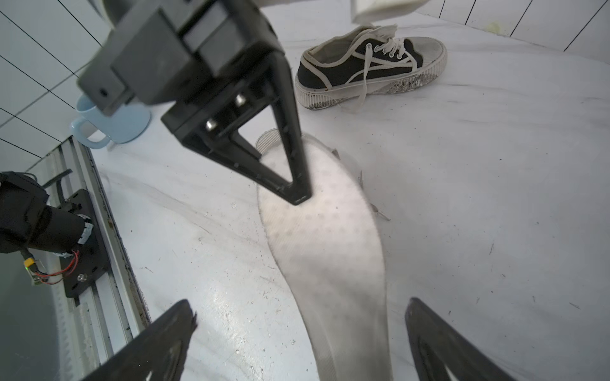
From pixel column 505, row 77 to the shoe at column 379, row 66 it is 213 millimetres.
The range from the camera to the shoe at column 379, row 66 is 323 millimetres.
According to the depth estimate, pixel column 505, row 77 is 344 millimetres from the camera.
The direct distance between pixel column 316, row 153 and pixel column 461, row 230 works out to 237 millimetres.
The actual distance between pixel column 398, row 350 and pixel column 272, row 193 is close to 212 millimetres.
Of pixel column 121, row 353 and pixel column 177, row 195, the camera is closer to pixel column 121, row 353.
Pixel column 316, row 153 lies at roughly 135 millimetres from the camera.
